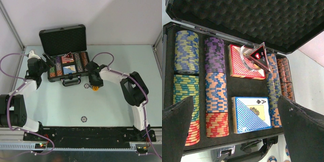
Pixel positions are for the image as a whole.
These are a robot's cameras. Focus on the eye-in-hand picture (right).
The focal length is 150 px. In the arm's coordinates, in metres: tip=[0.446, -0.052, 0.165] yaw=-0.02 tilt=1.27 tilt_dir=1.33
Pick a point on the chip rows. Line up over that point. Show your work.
Chip rows: pixel (215, 91)
Spot straight below the gripper: (197, 110)
Gap right in the picture ≈ 0.023 m
Gap up in the picture ≈ 0.030 m
Picture right, in the arm's axes = (cos(yaw), sin(yaw)) = (cos(-0.02), sin(-0.02)) = (1.000, -0.020)
Picture up, in the arm's axes = (-sin(yaw), cos(yaw)) = (0.020, 1.000)
Move = gap right × picture right + gap up × picture up = 0.023 × (1.000, -0.020) + 0.030 × (0.020, 1.000) = (0.024, 0.030) m
Target = tip + move = (0.446, -0.052) + (0.024, 0.030) = (0.470, -0.022) m
Distance to move = √(0.024² + 0.030²) = 0.038 m
Already lined up (within 0.02 m)? 0.038 ≥ 0.02, so no
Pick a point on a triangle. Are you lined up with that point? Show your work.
Triangle: pixel (260, 56)
Spot straight below the gripper: (197, 110)
Gap right in the picture ≈ 0.120 m
Gap up in the picture ≈ 0.120 m
Picture right, in the arm's axes = (cos(yaw), sin(yaw)) = (cos(-0.02), sin(-0.02)) = (1.000, -0.020)
Picture up, in the arm's axes = (-sin(yaw), cos(yaw)) = (0.020, 1.000)
Move = gap right × picture right + gap up × picture up = 0.120 × (1.000, -0.020) + 0.120 × (0.020, 1.000) = (0.122, 0.118) m
Target = tip + move = (0.446, -0.052) + (0.122, 0.118) = (0.568, 0.066) m
Distance to move = √(0.122² + 0.118²) = 0.170 m
Lined up (within 0.02 m)? 0.170 ≥ 0.02, so no
